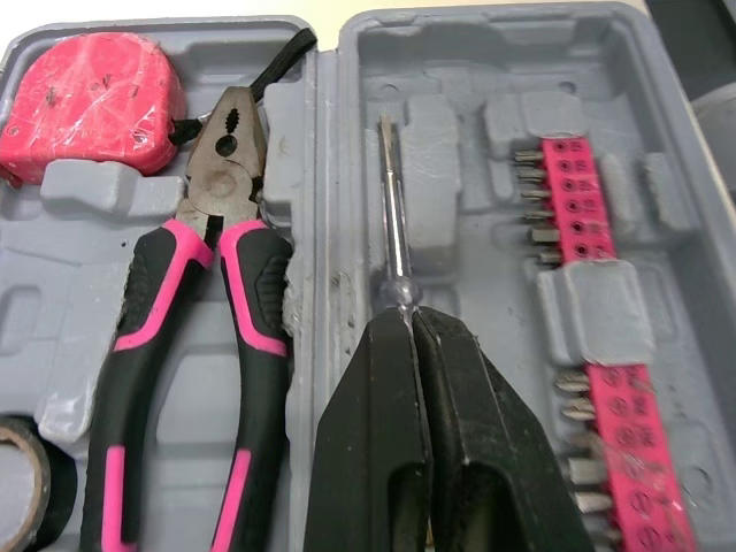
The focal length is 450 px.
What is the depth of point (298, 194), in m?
0.15
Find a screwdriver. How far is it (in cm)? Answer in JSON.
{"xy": [428, 436], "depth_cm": 6.3}
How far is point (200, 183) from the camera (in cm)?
15.0
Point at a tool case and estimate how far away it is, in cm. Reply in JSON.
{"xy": [478, 81], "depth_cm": 17.2}
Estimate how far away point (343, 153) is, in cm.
14.9
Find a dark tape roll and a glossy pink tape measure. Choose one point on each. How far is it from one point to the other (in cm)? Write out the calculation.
Dark tape roll: at (54, 470), depth ≈ 12.0 cm
Glossy pink tape measure: at (100, 98), depth ≈ 15.8 cm
Gap in the image plane ≈ 11.6 cm
Depth gap = 15.8 - 12.0 = 3.8 cm
Straight-line distance = √(gap in the image plane² + depth gap²) = √(11.6² + 3.8²) = 12.2 cm
